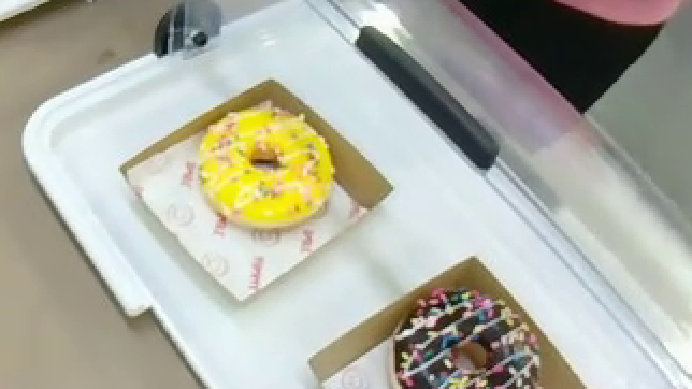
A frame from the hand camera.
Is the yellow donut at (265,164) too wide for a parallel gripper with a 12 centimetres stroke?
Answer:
Nope
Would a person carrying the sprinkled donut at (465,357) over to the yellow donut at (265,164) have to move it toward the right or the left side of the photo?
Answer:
Left
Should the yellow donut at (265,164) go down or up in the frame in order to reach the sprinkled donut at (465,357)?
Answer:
Down
